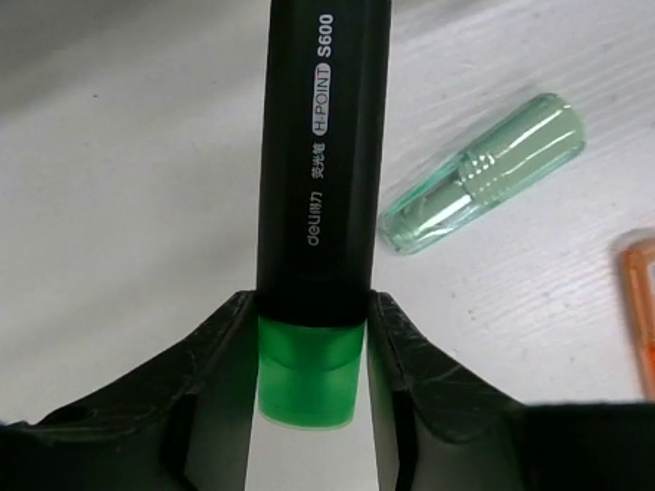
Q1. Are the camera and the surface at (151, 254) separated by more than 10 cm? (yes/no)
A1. Yes

